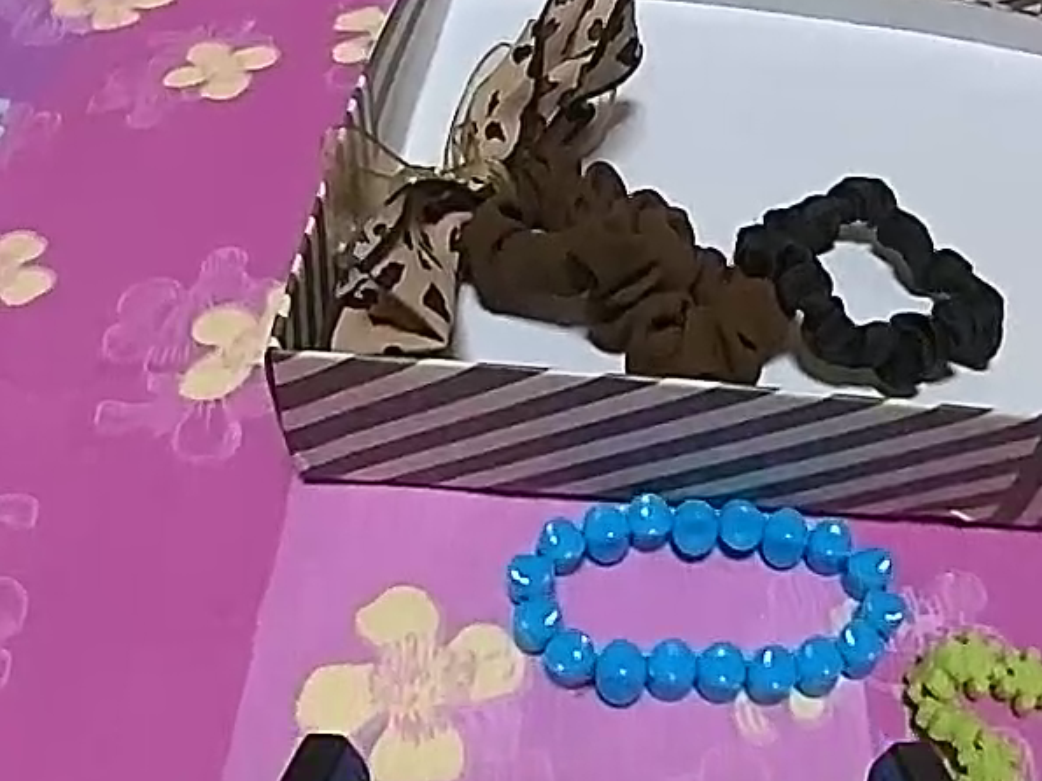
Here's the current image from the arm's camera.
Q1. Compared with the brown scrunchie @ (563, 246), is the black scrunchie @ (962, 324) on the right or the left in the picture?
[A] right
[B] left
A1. A

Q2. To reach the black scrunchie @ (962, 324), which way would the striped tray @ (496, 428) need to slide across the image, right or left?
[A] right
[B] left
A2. A

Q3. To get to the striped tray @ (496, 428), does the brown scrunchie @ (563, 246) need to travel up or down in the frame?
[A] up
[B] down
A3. B

